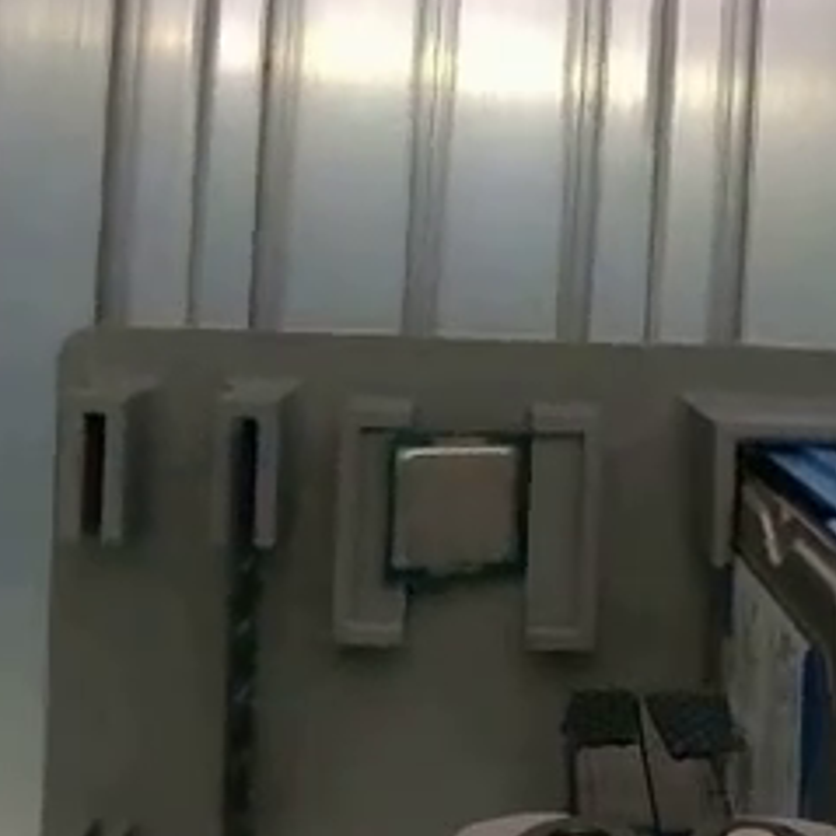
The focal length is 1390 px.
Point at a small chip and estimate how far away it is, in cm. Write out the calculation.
Pixel: (456, 505)
Opposite edges: (454, 442), (454, 578)
Size in pixels = 578 - 442 = 136 px
Actual size ≈ 3.4 cm
Depth = focal length × actual size / size in pixels = 1390 × 3.4 / 136 = 34.8 cm
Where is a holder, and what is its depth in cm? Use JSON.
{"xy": [211, 589], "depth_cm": 35.0}
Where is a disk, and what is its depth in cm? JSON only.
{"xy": [785, 641], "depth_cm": 26.5}
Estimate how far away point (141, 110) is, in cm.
36.1
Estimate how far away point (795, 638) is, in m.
0.258
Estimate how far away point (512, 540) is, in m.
0.348
